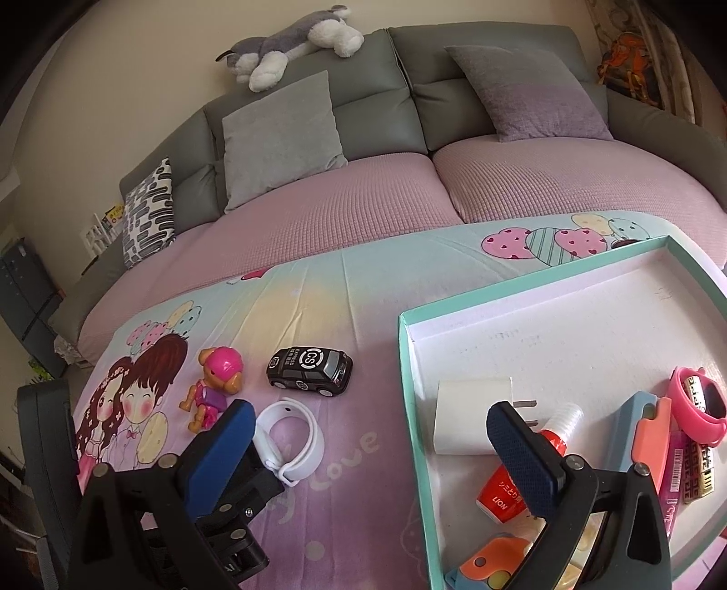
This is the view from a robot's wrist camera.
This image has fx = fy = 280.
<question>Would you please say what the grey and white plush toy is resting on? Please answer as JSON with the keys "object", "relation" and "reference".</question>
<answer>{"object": "grey and white plush toy", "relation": "on", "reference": "top of the sofa's backrest"}</answer>
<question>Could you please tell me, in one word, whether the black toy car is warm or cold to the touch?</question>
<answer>Unknown</answer>
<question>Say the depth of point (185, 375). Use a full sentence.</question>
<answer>The estimated depth of point (185, 375) from the camera is 261 millimeters.</answer>
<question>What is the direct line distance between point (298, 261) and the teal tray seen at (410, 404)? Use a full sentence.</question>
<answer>Going straight from point (298, 261) to the teal tray seen at (410, 404) covers 273 millimeters.</answer>
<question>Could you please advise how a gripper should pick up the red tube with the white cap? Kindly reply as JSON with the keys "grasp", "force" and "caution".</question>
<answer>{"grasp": "close the fingers across the narrow width of the tube's body", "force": "gentle", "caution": "avoid squeezing hard, as the contents could be pushed out, and avoid bumping the items around it"}</answer>
